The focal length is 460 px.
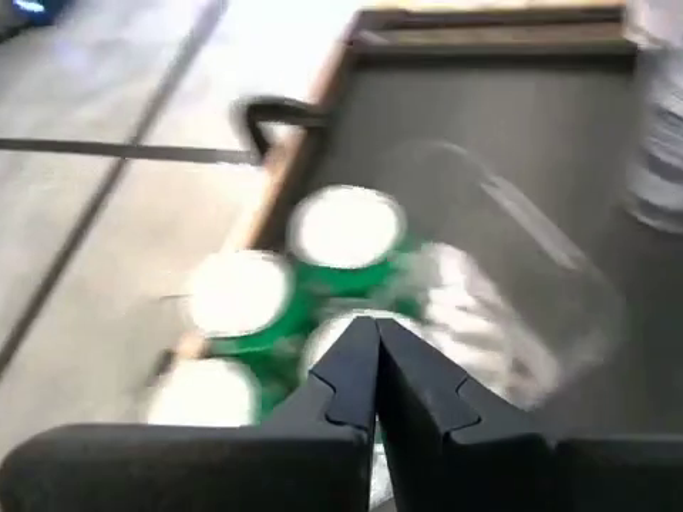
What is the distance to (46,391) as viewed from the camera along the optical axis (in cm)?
136.0

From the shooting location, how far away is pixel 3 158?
85.41 inches

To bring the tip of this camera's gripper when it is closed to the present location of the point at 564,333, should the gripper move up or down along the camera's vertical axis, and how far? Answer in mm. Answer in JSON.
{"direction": "down", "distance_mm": 36}

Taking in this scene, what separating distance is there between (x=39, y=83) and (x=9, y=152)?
1.937 feet

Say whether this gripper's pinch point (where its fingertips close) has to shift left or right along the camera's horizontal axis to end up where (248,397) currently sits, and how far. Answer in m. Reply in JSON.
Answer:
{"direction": "left", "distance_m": 0.054}

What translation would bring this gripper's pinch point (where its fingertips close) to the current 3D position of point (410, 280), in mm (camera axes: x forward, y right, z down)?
(166, 33, -5)

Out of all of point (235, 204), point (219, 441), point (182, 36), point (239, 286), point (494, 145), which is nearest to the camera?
point (219, 441)

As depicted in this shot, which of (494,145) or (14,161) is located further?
(14,161)

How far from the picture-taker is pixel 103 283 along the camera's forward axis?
153.2cm

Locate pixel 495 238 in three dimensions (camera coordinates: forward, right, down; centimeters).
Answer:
(38.4, 12.8, -1.5)

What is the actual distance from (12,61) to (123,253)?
2069mm

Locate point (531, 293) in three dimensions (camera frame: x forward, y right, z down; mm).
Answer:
(352, 145, 29)

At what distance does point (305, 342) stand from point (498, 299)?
177 millimetres

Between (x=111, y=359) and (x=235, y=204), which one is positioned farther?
(x=235, y=204)

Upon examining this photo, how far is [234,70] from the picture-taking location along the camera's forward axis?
210.7cm

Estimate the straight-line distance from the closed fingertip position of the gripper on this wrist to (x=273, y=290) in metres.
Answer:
0.15

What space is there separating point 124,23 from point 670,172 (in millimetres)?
3037

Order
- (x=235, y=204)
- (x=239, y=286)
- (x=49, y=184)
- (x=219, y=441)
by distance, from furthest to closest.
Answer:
(x=49, y=184), (x=235, y=204), (x=239, y=286), (x=219, y=441)

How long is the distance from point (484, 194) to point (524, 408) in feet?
0.61

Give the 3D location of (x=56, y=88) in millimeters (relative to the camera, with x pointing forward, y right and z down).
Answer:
(2447, -1540, -902)

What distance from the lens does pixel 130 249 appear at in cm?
158.8

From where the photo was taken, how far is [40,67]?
263.0 centimetres

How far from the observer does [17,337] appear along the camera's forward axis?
1515 millimetres

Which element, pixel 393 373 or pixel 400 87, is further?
pixel 400 87

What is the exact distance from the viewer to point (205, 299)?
26.2cm

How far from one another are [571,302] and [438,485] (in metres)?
0.32

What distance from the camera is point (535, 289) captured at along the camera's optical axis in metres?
0.35
